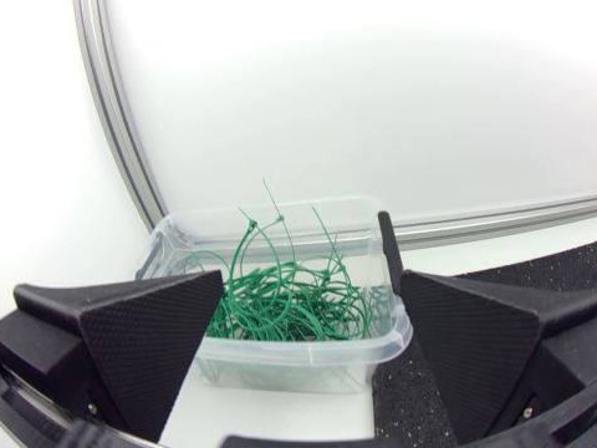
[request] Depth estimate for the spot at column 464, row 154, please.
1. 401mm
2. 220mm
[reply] 1
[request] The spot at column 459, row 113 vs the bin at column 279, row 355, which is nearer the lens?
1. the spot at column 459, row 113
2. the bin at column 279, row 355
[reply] 2
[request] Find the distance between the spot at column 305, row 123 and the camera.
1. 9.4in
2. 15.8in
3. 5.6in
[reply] 2
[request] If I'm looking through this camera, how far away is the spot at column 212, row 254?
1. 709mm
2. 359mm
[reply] 2
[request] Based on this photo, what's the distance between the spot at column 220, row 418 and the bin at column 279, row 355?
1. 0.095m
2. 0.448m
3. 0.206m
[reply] 3
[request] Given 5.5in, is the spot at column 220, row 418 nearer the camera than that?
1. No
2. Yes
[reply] 1
